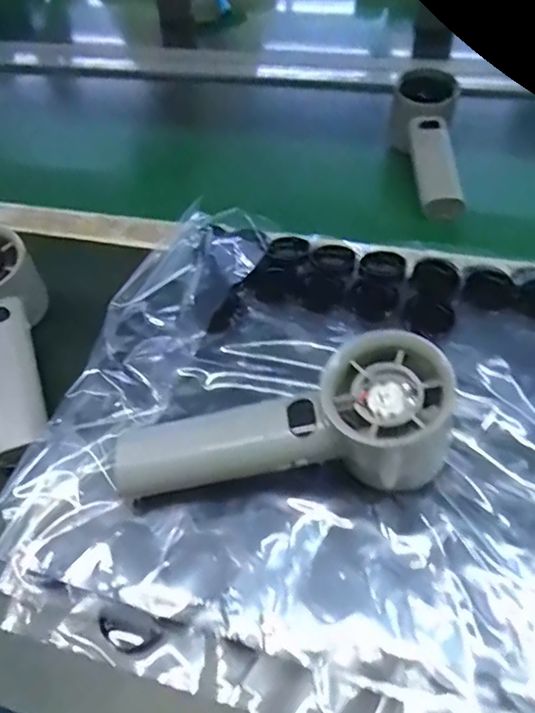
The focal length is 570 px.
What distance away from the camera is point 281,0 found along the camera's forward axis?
116.2cm

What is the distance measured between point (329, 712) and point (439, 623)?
0.06 m

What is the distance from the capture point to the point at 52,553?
26.6cm

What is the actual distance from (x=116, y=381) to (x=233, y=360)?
68mm

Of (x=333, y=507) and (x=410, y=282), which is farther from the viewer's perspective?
(x=410, y=282)

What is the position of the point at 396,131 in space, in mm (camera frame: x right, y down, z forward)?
(123, -216, 542)

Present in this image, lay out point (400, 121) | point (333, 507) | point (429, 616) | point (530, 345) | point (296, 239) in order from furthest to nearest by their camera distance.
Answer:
point (400, 121)
point (296, 239)
point (530, 345)
point (333, 507)
point (429, 616)

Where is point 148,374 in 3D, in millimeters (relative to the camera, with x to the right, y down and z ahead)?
(-67, 10, 318)

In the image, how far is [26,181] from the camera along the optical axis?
3.752 ft

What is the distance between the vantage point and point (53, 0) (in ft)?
4.01

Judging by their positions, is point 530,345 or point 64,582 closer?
point 64,582

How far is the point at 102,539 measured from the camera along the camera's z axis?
273 millimetres

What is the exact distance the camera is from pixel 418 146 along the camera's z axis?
0.49 meters

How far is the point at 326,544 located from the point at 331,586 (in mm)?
18

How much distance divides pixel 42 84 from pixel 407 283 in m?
0.99

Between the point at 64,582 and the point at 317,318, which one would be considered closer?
the point at 64,582

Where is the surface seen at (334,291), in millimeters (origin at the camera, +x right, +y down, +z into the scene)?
(42, -41, 358)

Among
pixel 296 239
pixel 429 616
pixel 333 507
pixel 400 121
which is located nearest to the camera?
pixel 429 616

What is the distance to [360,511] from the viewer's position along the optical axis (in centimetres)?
27.1

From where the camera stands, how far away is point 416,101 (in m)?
0.51

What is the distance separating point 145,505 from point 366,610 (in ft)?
0.38

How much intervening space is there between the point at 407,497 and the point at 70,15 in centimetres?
132.5

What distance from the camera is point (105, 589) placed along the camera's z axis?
267mm
